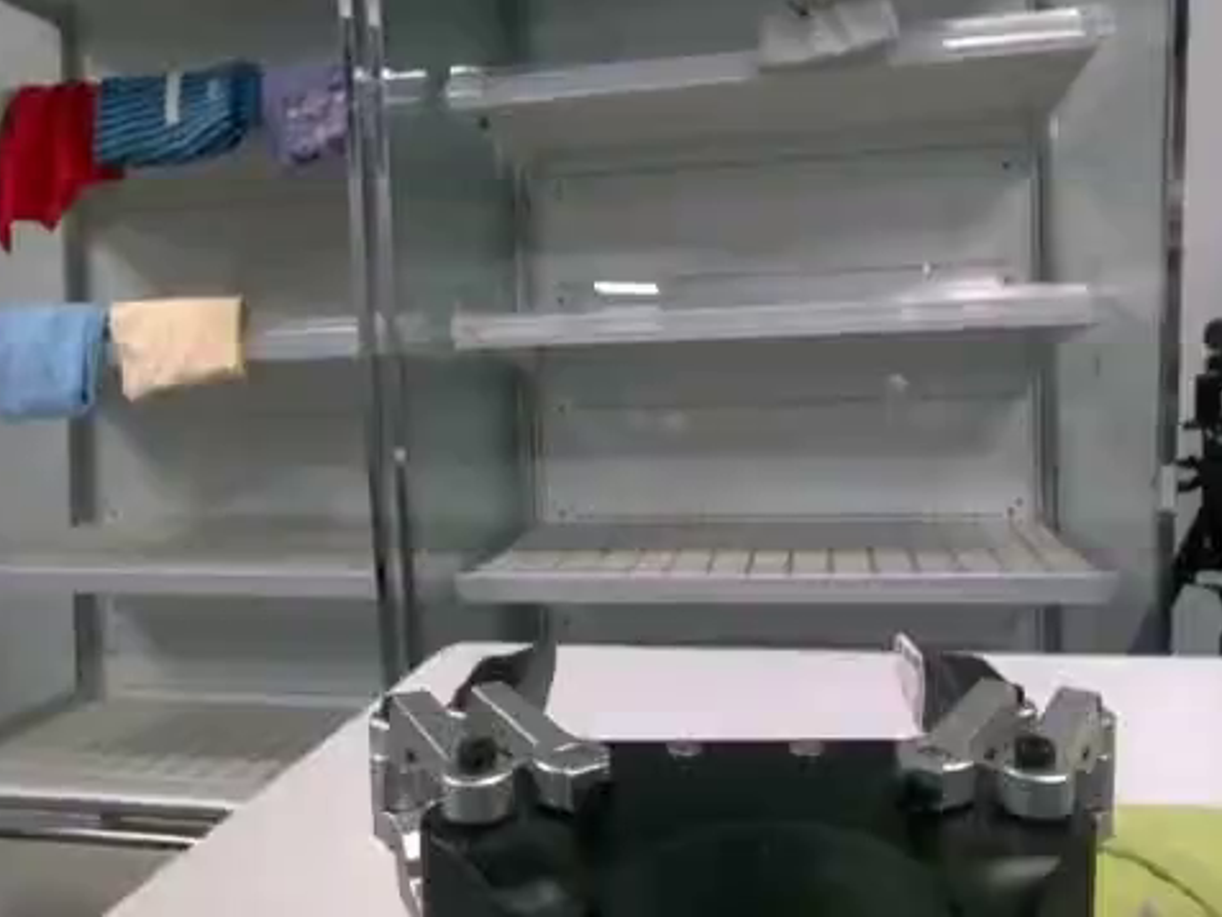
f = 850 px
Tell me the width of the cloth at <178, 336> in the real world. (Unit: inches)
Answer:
5.1 inches
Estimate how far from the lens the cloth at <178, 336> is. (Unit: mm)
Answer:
1250 millimetres
